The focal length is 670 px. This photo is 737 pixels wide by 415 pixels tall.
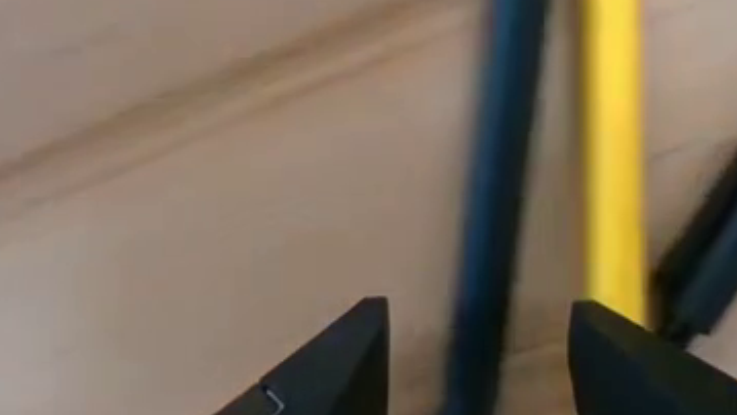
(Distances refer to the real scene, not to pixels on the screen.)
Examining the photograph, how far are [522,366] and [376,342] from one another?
0.06 metres

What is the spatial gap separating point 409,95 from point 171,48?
1.74 inches

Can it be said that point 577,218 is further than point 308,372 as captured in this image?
Yes

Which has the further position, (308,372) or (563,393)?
(563,393)

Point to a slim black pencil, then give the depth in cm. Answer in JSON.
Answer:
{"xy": [501, 144], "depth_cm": 12.2}

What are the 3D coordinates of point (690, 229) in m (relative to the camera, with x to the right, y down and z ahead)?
(0.066, 0.004, 0.131)

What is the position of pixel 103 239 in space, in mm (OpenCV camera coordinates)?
(-49, 6, 128)

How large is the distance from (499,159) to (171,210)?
6.2 cm

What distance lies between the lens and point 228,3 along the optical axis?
12.2cm

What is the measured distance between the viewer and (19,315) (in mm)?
130

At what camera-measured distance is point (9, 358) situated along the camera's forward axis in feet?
0.43

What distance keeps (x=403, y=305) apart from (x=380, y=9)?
5.8 centimetres

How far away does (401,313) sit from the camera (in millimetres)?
134

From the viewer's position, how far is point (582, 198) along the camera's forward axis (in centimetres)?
13.2

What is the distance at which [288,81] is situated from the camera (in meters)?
0.12

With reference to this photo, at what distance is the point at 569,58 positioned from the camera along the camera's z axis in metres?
0.13

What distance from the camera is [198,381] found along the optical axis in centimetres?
13.4
